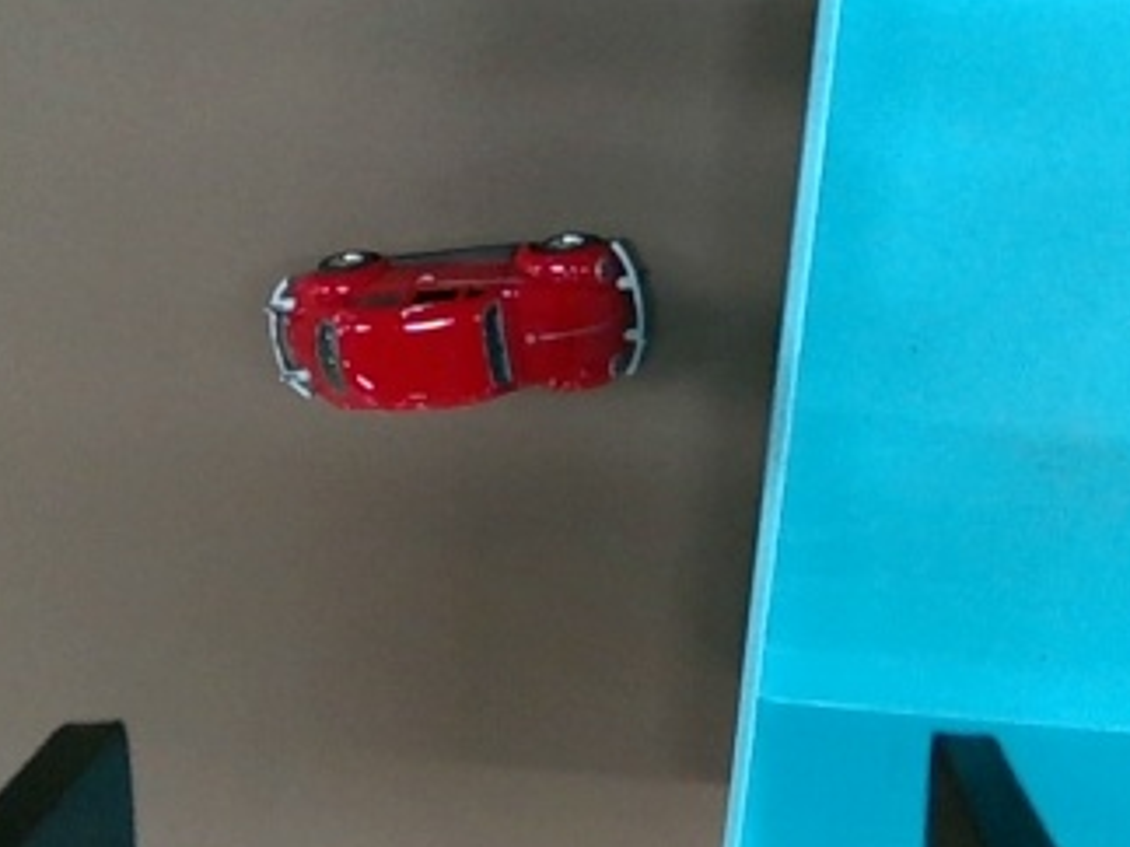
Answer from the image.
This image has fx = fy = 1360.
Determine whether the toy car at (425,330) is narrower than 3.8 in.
yes
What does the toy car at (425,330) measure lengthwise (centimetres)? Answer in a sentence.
Based on the photo, the length of the toy car at (425,330) is estimated at 11.6 cm.
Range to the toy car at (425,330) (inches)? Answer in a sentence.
The camera is separated from the toy car at (425,330) by 15.6 in.
